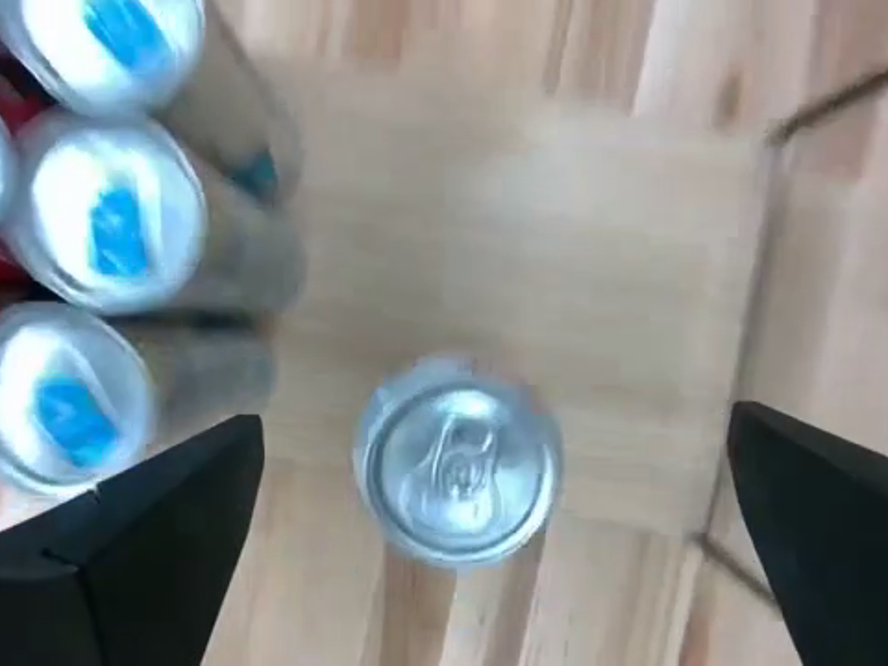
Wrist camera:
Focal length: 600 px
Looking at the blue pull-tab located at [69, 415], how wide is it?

around 1.5 cm

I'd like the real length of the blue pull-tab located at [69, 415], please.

around 2.7 cm

